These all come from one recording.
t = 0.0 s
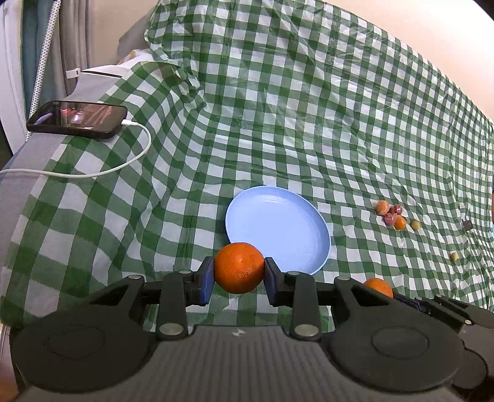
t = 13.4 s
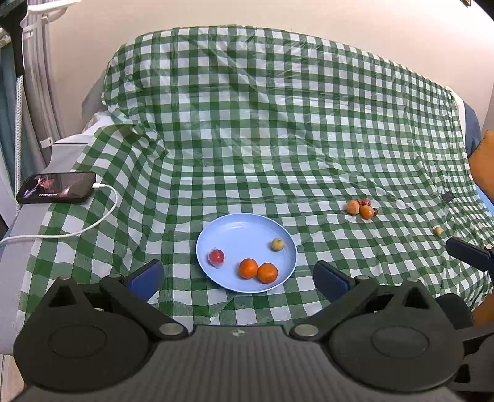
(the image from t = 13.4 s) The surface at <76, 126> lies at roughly 78.9 cm from the camera.
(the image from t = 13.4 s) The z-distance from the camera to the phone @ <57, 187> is 30.5 cm.
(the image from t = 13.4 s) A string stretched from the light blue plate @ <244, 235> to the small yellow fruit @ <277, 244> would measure 7.6 cm.
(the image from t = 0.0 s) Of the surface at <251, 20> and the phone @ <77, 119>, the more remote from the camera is the surface at <251, 20>.
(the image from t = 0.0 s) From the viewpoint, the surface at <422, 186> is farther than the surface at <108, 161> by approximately 37.6 cm.
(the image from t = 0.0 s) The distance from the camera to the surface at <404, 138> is 64.0 cm.
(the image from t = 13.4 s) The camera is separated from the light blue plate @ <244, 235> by 49.6 cm.
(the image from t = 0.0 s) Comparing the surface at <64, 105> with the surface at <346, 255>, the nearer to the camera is the surface at <64, 105>.
